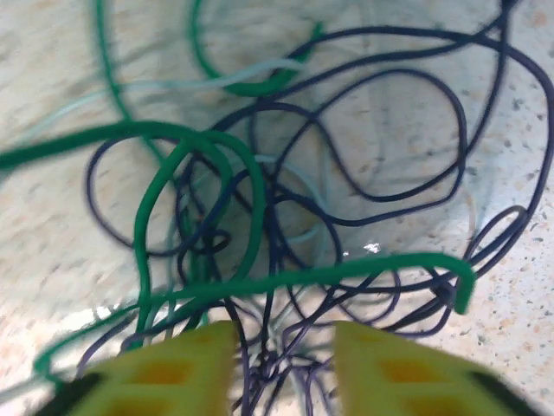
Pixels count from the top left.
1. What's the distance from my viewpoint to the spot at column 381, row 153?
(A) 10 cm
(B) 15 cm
A
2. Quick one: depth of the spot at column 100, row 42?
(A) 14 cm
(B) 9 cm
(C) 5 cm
B
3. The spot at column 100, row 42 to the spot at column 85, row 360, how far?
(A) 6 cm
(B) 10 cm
B
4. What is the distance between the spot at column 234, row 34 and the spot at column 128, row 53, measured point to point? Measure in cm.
3 cm
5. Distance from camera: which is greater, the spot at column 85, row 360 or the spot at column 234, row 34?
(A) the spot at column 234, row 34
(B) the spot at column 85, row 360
B
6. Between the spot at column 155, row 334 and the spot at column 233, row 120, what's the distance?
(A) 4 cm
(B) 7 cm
B
